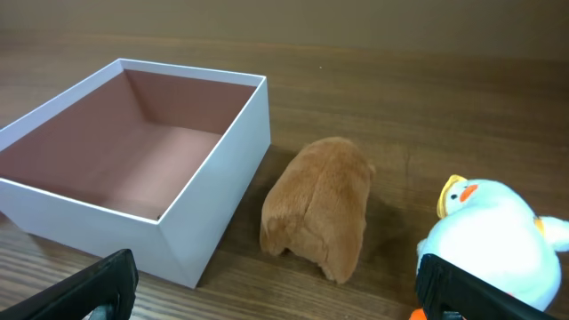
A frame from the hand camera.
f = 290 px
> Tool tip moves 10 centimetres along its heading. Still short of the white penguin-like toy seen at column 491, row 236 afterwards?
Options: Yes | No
No
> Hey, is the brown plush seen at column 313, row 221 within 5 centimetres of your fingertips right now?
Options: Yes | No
No
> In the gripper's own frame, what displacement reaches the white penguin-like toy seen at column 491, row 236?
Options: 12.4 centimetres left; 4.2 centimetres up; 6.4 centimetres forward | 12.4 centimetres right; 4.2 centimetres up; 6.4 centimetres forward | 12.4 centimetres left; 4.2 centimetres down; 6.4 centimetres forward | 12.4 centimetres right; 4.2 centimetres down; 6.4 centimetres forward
12.4 centimetres right; 4.2 centimetres down; 6.4 centimetres forward
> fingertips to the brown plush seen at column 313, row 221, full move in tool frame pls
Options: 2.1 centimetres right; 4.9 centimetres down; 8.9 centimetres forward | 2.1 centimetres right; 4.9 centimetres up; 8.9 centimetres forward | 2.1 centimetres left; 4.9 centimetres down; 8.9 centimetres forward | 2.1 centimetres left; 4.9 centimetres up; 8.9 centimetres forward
2.1 centimetres right; 4.9 centimetres down; 8.9 centimetres forward
